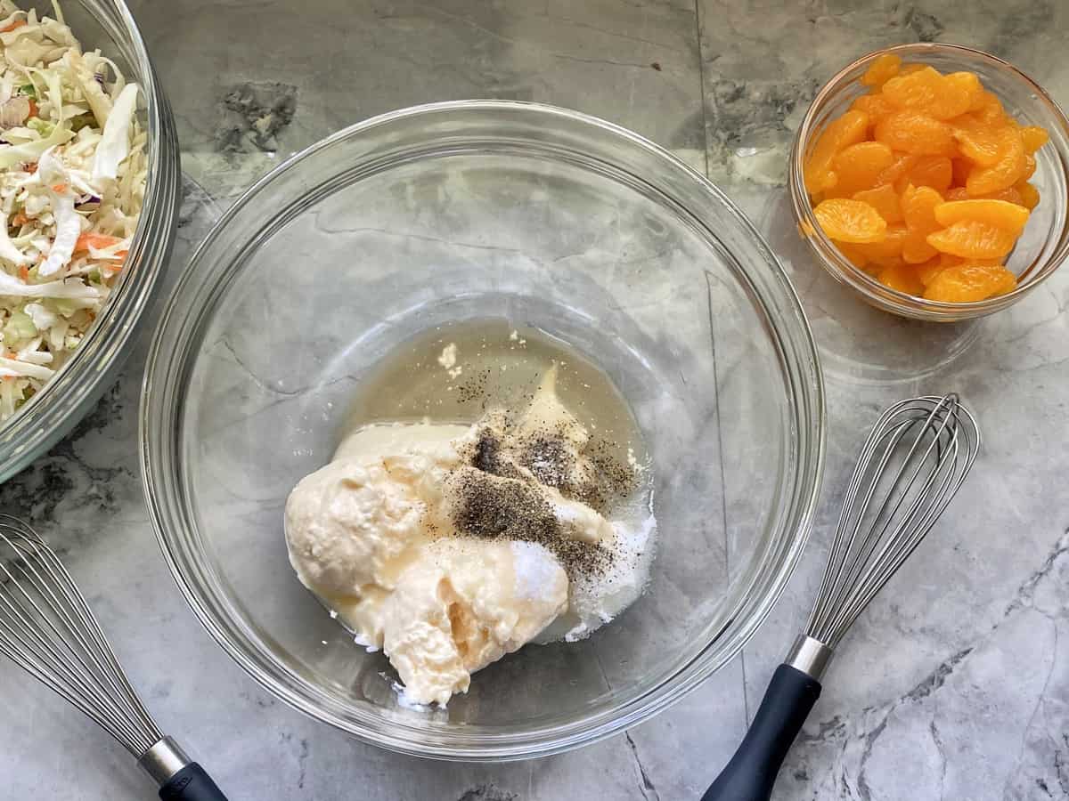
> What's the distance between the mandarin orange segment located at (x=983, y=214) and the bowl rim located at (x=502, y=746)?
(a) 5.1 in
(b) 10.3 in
b
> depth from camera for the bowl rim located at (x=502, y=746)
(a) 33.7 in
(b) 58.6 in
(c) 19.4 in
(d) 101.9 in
c
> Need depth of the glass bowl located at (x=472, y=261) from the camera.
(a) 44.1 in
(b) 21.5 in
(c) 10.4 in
b
